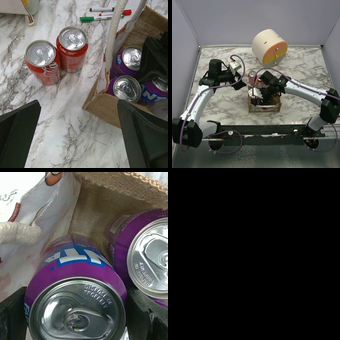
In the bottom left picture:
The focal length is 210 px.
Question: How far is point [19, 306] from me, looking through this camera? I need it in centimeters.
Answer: roughly 11.4 centimeters

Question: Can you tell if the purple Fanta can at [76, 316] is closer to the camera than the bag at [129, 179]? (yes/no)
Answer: no

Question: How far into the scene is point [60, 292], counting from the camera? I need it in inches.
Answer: roughly 4.3 inches

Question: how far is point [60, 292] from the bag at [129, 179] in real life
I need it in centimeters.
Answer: roughly 6.4 centimeters

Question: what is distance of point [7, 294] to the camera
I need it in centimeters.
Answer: roughly 16.5 centimeters

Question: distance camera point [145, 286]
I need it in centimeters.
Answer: roughly 13.6 centimeters

